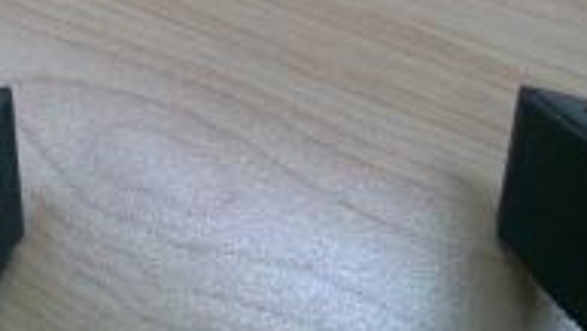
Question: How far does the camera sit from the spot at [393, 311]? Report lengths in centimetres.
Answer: 10.4cm

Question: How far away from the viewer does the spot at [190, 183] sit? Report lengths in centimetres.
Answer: 10.8cm

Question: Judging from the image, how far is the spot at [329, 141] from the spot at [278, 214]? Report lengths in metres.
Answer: 0.016m

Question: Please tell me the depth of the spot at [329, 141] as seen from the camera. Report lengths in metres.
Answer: 0.115m

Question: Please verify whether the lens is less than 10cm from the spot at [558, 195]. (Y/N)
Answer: Y

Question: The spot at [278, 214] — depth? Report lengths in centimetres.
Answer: 10.8cm

